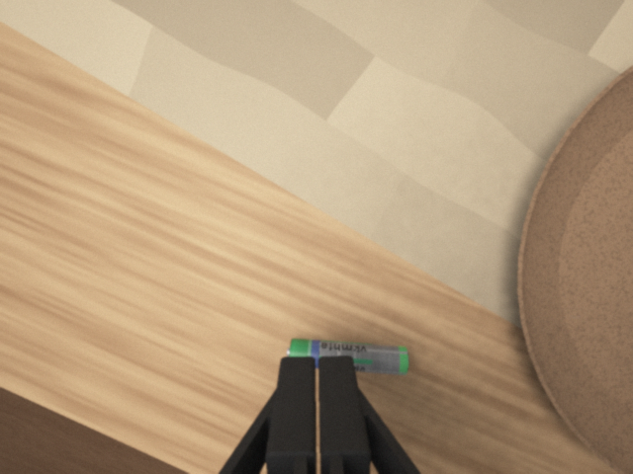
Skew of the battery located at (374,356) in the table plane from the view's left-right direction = 3°
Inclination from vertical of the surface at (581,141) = 60°
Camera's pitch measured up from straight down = 4°
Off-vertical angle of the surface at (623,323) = 90°
